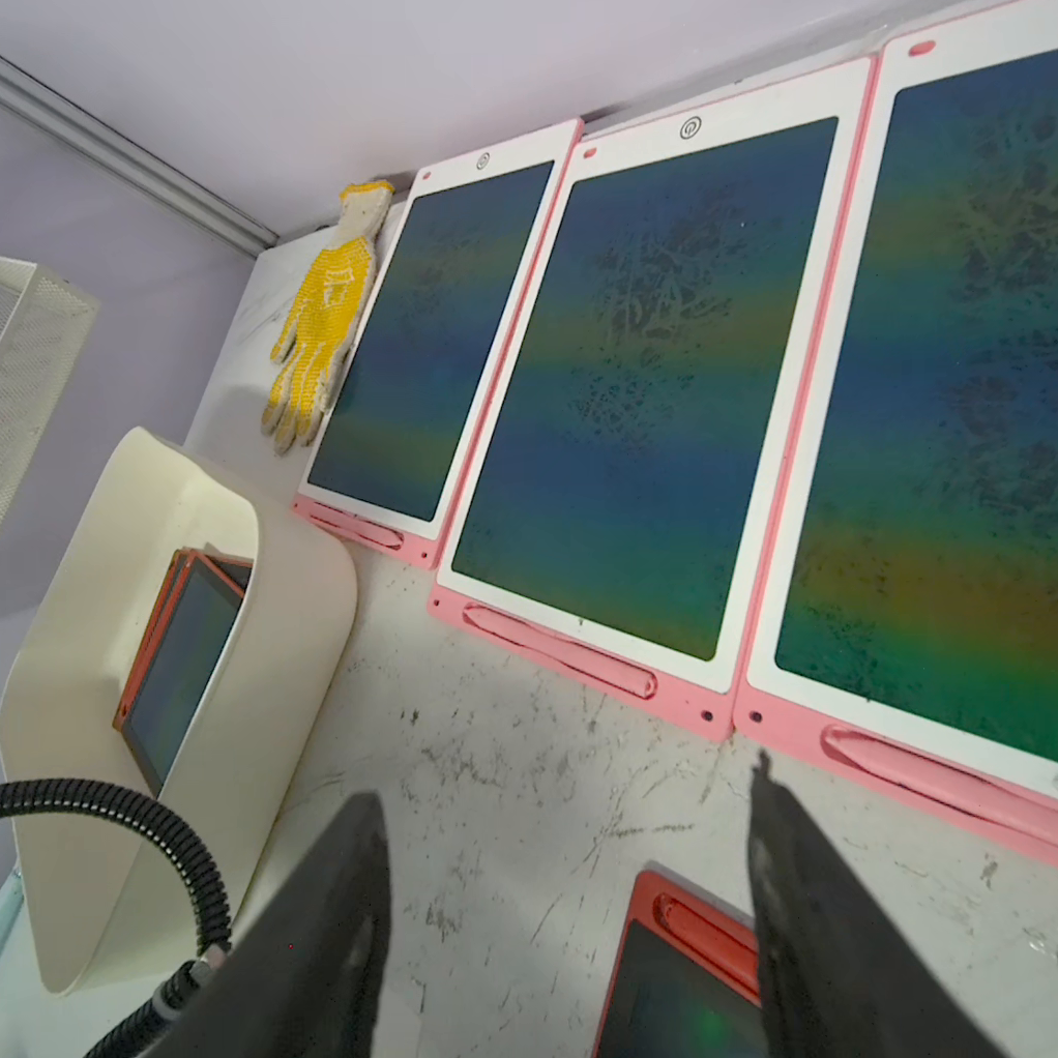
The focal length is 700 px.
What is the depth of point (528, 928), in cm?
28.1
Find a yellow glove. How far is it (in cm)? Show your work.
Location: (312, 347)
Edges: (277, 451), (362, 185)
Apparent span = √((362 - 277)² + (451 - 185)²) = 279 px
Physical span ≈ 23.7 cm
Depth = focal length × physical span / apparent span = 700 × 23.7 / 279 = 59.5 cm
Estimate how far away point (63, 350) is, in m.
0.605
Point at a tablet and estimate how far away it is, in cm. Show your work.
Location: (387, 459)
Edges: (361, 542), (496, 143)
Apparent span = √((496 - 361)² + (542 - 143)²) = 421 px
Physical span ≈ 28.6 cm
Depth = focal length × physical span / apparent span = 700 × 28.6 / 421 = 47.6 cm
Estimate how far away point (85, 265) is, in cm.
73.1
